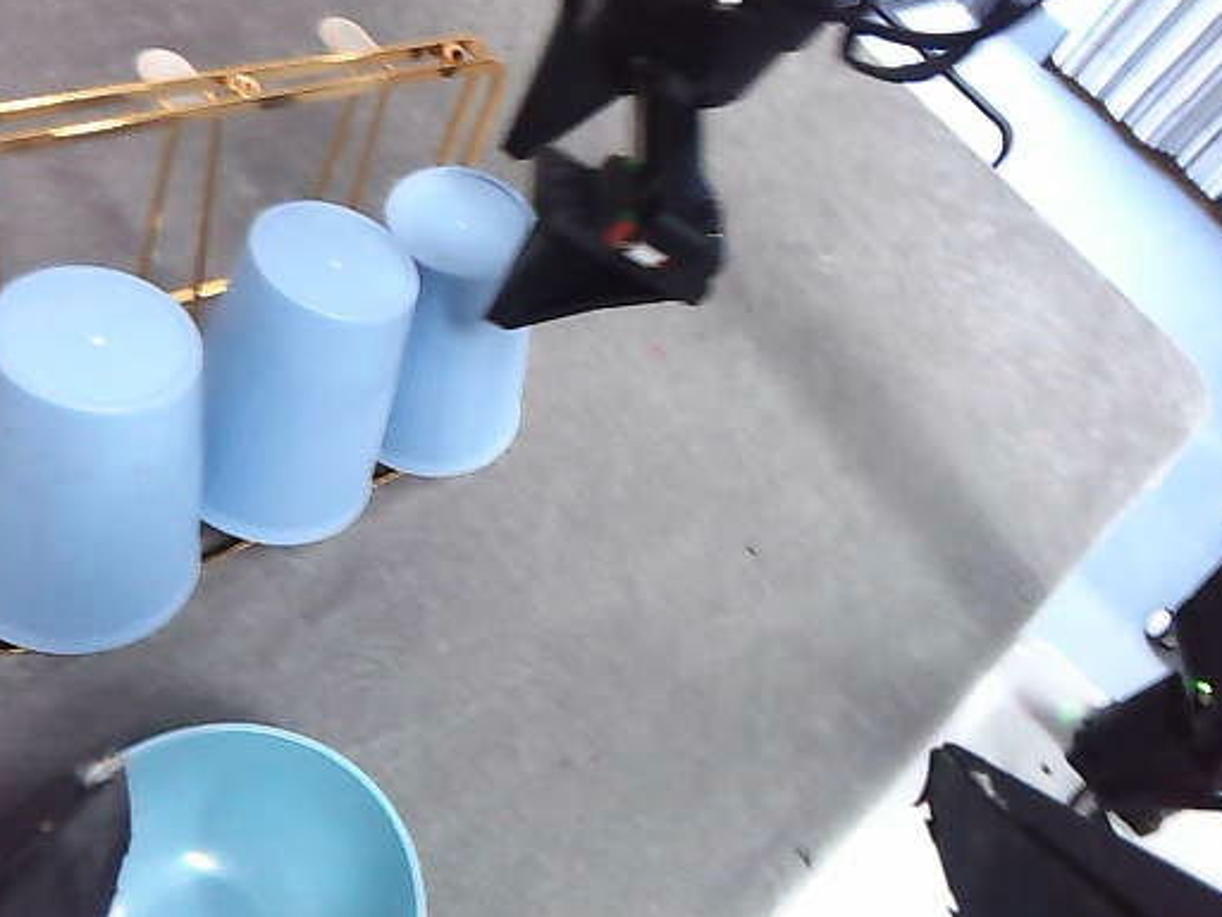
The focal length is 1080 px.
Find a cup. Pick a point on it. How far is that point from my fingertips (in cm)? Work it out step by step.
Where the fingertips would meet: pixel (539, 784), depth ≈ 12.3 cm
Cup: pixel (70, 528), depth ≈ 31.9 cm
Ahead = object depth − fingertip depth = 31.9 − 12.3 = 19.6 cm
Right of the fingertips ≈ -13.6 cm
Down from the fingertips ≈ -2.8 cm
Total distance = √(ahead² + right² + down²) = √(19.6² + (-13.6)² + (-2.8)²) = 24.0 cm
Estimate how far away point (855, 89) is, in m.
0.922
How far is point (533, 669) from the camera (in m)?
0.486
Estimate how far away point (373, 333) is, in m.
0.357
